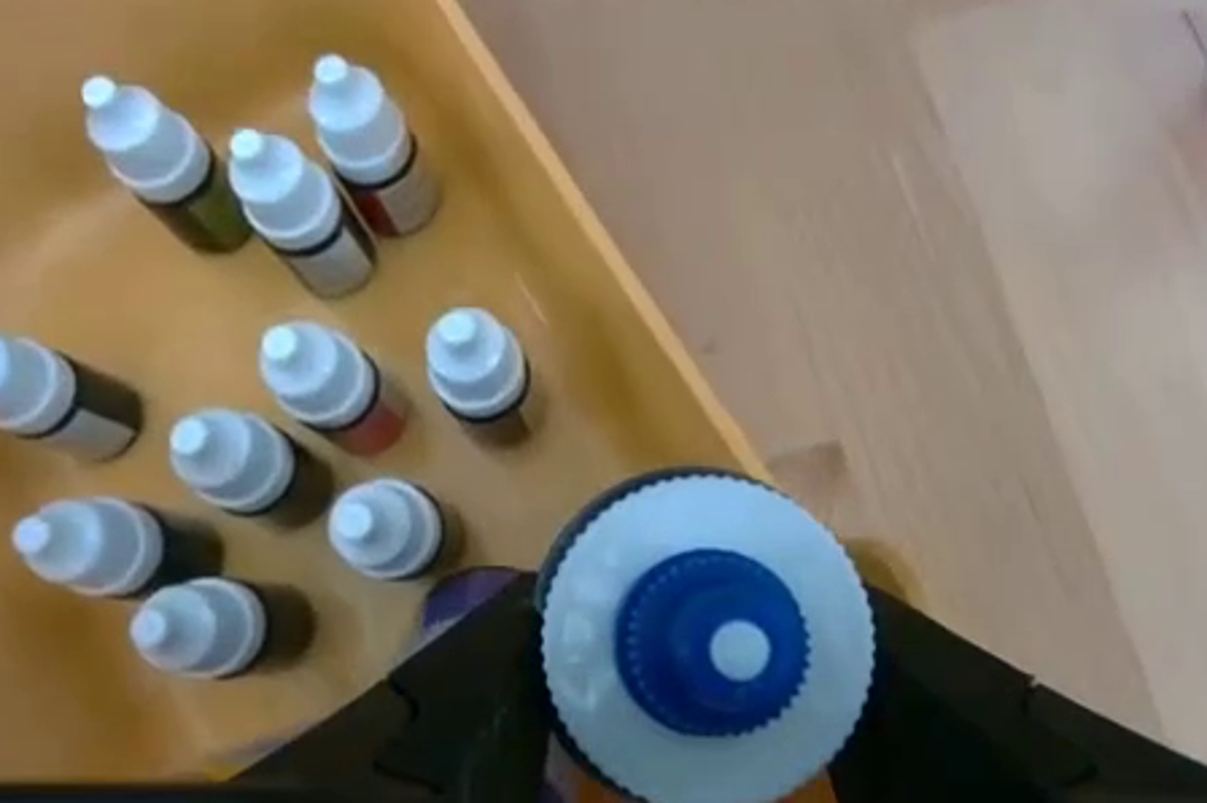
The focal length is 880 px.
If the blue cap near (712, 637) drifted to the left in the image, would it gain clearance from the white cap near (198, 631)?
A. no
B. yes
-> A
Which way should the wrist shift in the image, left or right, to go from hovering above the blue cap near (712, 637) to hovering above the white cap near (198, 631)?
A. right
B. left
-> B
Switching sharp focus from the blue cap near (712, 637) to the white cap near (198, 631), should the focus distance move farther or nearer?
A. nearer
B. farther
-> B
